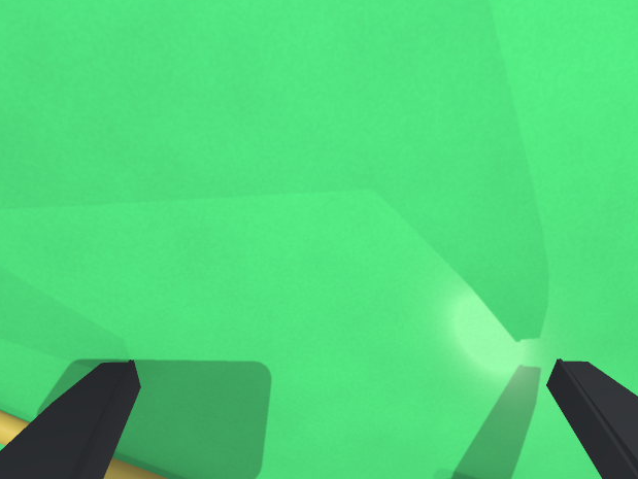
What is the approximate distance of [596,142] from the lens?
8.3cm

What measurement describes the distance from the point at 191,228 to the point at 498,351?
0.253 ft

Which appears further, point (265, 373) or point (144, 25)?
point (265, 373)

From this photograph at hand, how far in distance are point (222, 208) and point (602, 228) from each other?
3.11 inches

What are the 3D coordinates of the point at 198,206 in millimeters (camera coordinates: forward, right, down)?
(82, -23, -6)

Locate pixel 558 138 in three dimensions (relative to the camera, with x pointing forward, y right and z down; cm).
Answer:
(8.2, 4.5, -1.9)

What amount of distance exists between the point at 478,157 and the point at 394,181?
1.7 centimetres

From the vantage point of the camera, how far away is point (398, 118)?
0.255 feet

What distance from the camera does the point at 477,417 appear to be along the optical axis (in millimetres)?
114

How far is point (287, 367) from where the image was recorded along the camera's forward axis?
0.332 ft

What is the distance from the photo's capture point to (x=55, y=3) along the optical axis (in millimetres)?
66

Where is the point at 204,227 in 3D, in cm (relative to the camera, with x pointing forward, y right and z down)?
(8.4, -2.2, -0.2)

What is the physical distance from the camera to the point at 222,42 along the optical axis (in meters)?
0.070

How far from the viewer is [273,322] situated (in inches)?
3.75

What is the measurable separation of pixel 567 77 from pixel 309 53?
0.046m

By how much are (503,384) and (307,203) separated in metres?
0.071

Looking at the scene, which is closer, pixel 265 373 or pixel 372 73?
pixel 372 73

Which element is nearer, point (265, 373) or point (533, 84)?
point (533, 84)

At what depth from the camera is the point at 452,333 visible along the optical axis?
0.101 m

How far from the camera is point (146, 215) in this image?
8.2cm

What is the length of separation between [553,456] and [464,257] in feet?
0.251
